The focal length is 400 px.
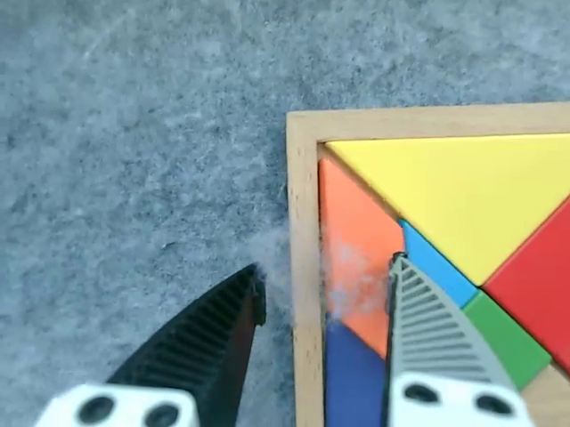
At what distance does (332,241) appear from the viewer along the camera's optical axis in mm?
129

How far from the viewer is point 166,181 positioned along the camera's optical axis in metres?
0.136

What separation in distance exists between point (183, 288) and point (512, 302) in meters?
0.109

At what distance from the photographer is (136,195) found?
13.6 cm

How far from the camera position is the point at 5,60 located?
5.17 inches

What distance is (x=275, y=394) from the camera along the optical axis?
0.143 meters

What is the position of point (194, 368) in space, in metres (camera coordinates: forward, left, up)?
(0.086, 0.019, -0.033)

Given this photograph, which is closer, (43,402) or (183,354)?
(183,354)

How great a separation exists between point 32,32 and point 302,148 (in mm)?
96

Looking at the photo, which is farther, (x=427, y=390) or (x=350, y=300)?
(x=350, y=300)

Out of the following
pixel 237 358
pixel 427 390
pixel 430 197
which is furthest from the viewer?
pixel 430 197

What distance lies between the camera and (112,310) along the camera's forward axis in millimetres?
139

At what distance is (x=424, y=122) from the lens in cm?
12.6

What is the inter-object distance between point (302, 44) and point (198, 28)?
34 mm

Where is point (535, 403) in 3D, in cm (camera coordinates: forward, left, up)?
(13.6, -8.5, -6.4)

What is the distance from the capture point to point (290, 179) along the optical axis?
128 millimetres

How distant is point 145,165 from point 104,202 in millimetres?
19

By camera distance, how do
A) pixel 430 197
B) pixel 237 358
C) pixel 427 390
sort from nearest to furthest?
pixel 427 390
pixel 237 358
pixel 430 197

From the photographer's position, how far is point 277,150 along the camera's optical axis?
0.135 meters

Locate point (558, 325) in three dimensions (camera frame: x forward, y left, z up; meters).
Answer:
(0.132, -0.090, -0.037)

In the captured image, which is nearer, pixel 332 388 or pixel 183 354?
pixel 183 354

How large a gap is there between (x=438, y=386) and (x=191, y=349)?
0.174ft

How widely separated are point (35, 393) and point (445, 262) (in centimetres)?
14.8
